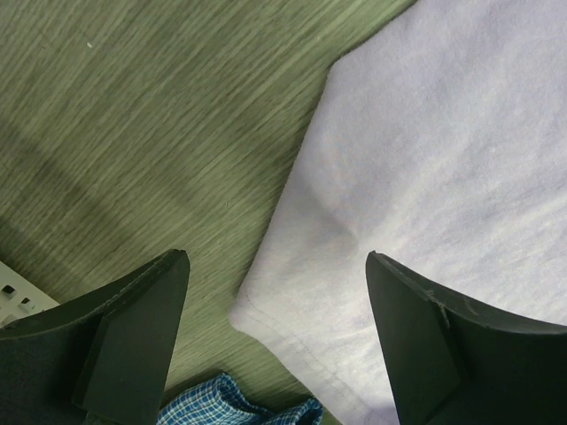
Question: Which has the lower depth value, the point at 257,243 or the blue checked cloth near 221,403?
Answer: The point at 257,243.

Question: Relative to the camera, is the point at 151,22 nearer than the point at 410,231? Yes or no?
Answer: Yes.

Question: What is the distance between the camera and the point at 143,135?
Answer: 15.4 centimeters.

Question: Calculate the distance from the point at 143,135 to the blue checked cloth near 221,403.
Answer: 16.5 centimeters.

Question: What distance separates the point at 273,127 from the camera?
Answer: 15.0 centimeters.

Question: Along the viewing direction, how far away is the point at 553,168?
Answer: 15.2 centimeters.

